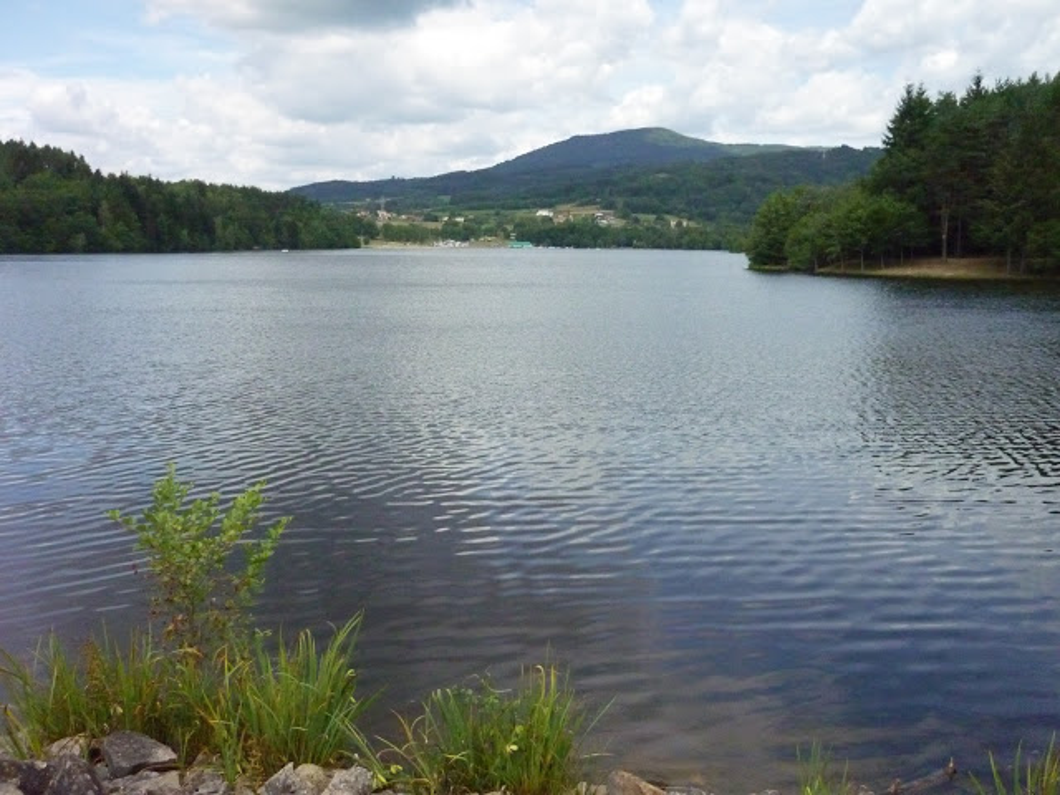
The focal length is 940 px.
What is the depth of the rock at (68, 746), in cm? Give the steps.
Endpoints: (48, 746), (89, 748)
Physical span ≈ 34.7 cm
Apparent span = sqrt((89 - 48)^2 + (748 - 746)^2) = 41 px
Distance from the camera = focal length * physical span / apparent span = 940 * 34.7 / 41 = 795.6 cm
